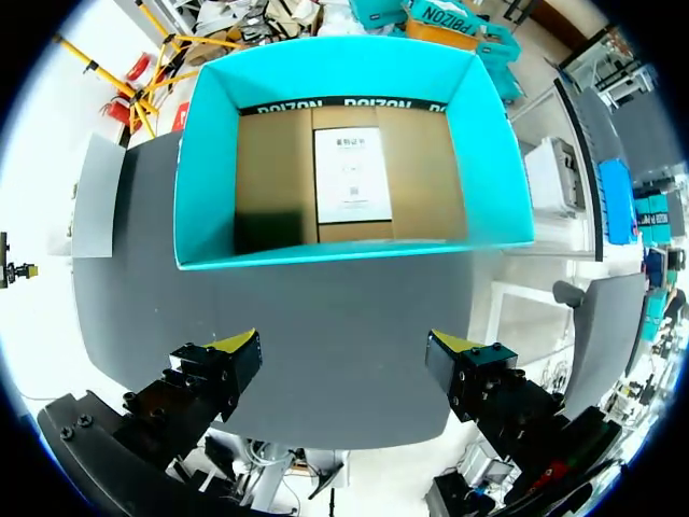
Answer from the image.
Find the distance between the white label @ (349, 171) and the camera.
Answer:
Approximately 347 millimetres.
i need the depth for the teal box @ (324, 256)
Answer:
Approximately 197 millimetres.
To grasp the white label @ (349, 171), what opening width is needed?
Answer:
Approximately 112 millimetres.
